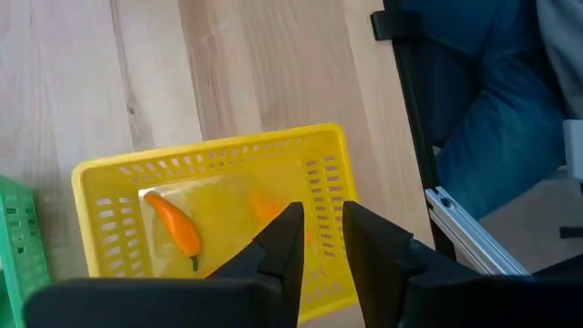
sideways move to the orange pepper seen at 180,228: 8.7 centimeters to the left
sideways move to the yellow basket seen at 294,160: 1.0 centimeters to the left
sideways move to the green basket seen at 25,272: 14.6 centimeters to the left
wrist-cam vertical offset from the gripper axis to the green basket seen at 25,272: 4.5 centimeters down
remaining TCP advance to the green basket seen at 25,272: 2.4 centimeters
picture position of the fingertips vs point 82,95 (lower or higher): lower
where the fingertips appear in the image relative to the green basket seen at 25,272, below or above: above
